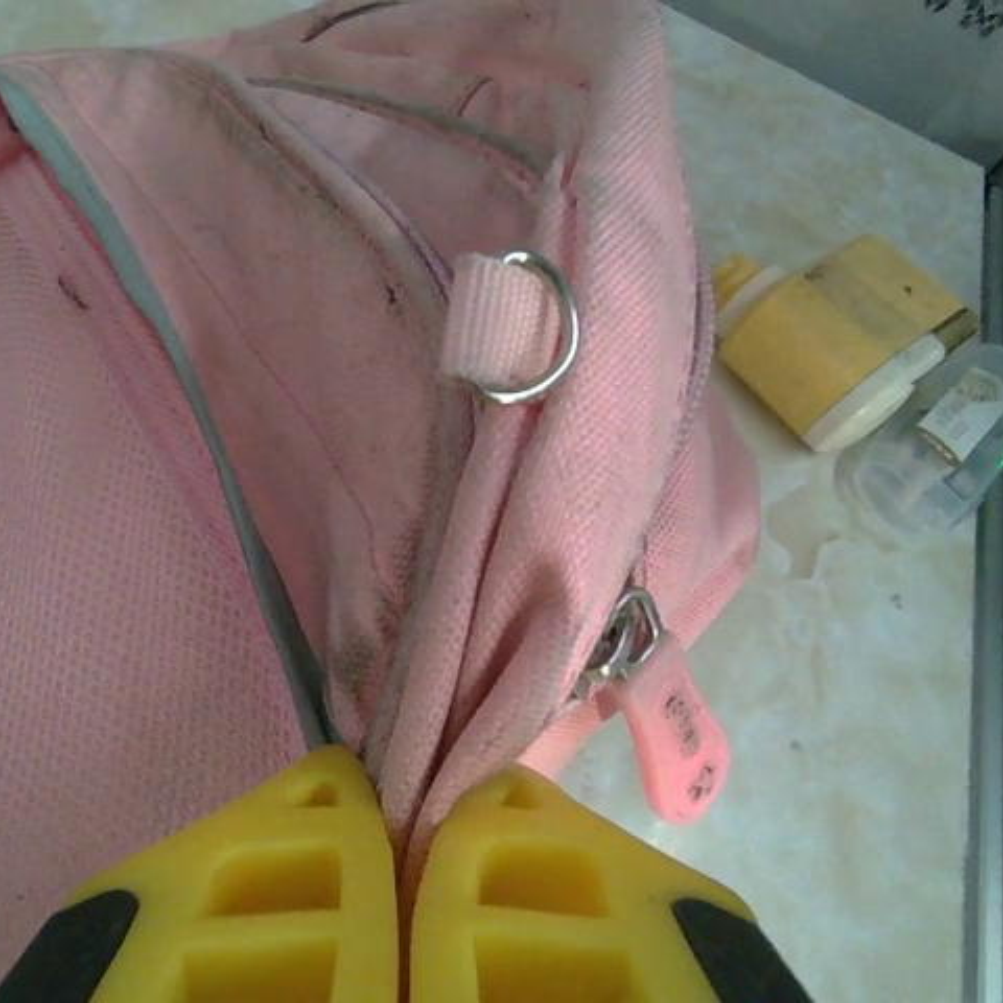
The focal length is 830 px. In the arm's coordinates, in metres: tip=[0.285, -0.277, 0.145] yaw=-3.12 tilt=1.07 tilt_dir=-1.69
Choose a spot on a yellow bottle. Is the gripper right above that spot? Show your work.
Yellow bottle: at (828, 335)
Where the gripper would land: (402, 808)
Error right in the picture ≈ 0.181 m
Error up in the picture ≈ 0.200 m
Picture right, in the arm's axes = (cos(yaw), sin(yaw)) = (cos(-3.12), sin(-3.12)) = (-1.000, -0.022)
Picture up, in the arm's axes = (-sin(yaw), cos(yaw)) = (0.022, -1.000)
Move = error right × picture right + error up × picture up = 0.181 × (-1.000, -0.022) + 0.200 × (0.022, -1.000) = (-0.177, -0.204) m
Goal = tip + move = (0.285, -0.277) + (-0.177, -0.204) = (0.108, -0.481) m
Length of the move = √((-0.177)² + (-0.204)²) = 0.270 m
Lined up (within 0.02 m)? 0.270 ≥ 0.02, so no
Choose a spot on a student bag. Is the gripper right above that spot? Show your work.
Student bag: at (13, 523)
Where the gripper would land: (402, 808)
Error right in the picture ≈ -0.069 m
Error up in the picture ≈ 0.074 m
Picture right, in the arm's axes = (cos(yaw), sin(yaw)) = (cos(-3.12), sin(-3.12)) = (-1.000, -0.022)
Picture up, in the arm's axes = (-sin(yaw), cos(yaw)) = (0.022, -1.000)
Move = error right × picture right + error up × picture up = -0.069 × (-1.000, -0.022) + 0.074 × (0.022, -1.000) = (0.071, -0.072) m
Goal = tip + move = (0.285, -0.277) + (0.071, -0.072) = (0.356, -0.349) m
Length of the move = √(0.071² + (-0.072)²) = 0.101 m
Lined up (within 0.02 m)? 0.101 ≥ 0.02, so no
